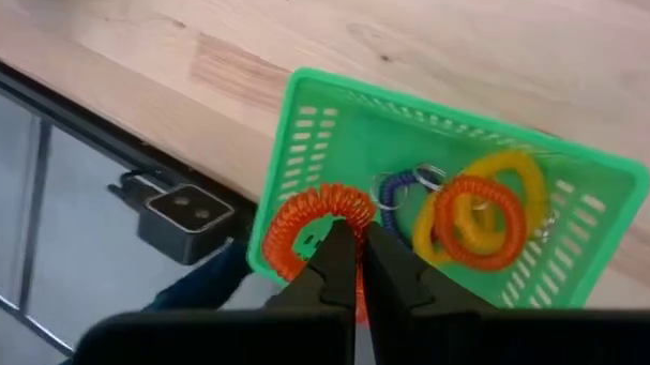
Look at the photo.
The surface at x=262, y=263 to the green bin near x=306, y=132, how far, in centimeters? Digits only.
8

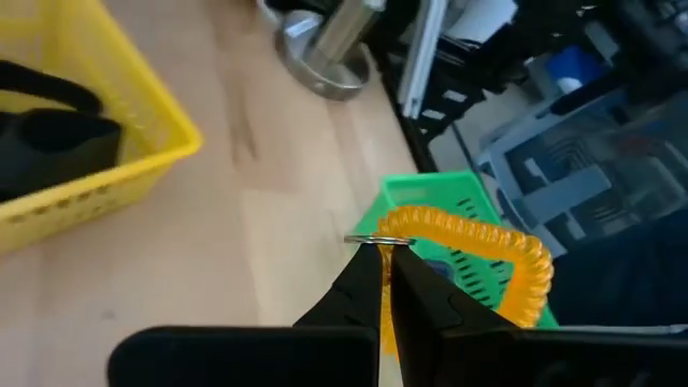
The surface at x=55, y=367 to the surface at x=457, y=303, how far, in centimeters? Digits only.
17

